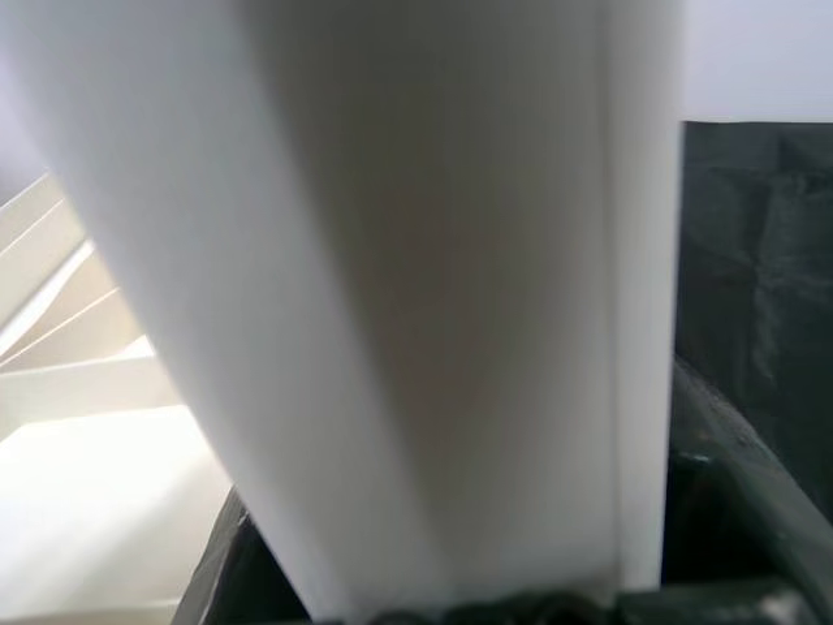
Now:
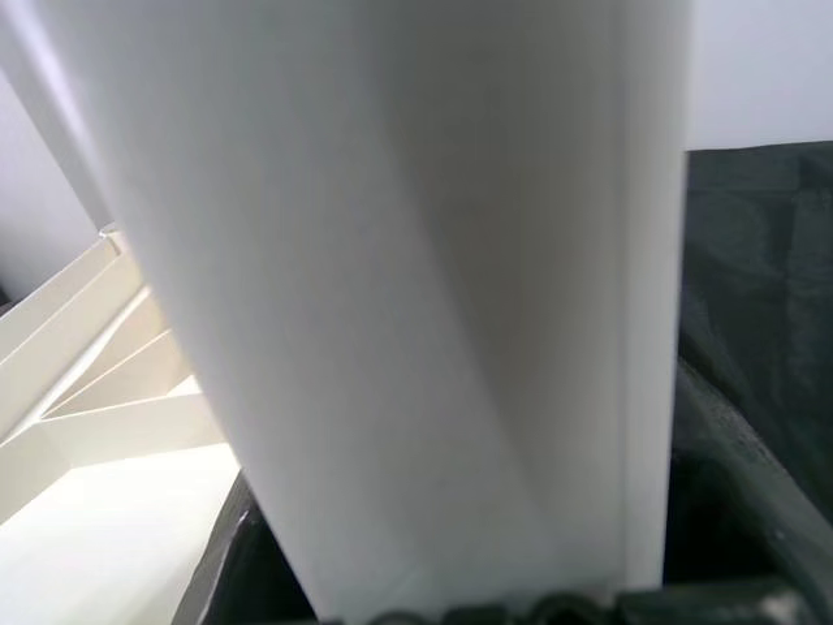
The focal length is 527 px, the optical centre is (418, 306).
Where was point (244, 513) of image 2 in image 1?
on the gripper
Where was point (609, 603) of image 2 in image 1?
on the gripper
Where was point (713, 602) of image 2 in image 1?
on the gripper
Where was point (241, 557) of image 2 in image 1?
on the gripper
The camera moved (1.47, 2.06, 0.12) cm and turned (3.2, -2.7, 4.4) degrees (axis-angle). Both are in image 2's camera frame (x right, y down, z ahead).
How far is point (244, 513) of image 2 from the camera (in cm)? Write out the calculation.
Match in image 1: it moves with the camera, so can't triangulate
Depth ~ 6.4 cm
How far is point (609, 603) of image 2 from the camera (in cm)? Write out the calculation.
Match in image 1: it moves with the camera, so can't triangulate
Depth ~ 6.4 cm
